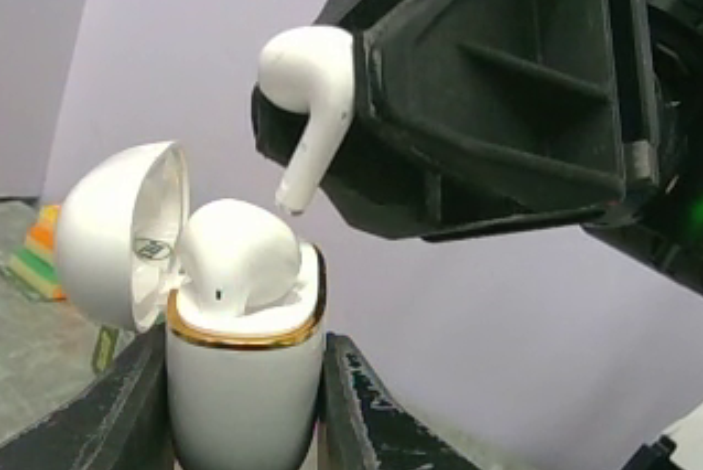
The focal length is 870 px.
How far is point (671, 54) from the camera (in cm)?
27.9
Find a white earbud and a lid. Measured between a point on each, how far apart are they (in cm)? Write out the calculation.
White earbud: at (309, 73), depth ~ 14.3 cm
Lid: at (117, 228), depth ~ 12.6 cm
Difference across the image ~ 3.8 cm
Depth difference = 14.3 - 12.6 = 1.7 cm
Total distance = sqrt(difference across the image**2 + depth difference**2) = sqrt(3.8**2 + 1.7**2) = 4.2 cm
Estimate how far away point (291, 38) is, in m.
0.145
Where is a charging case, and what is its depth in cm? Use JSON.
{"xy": [243, 374], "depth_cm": 11.5}
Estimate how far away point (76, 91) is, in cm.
102.1
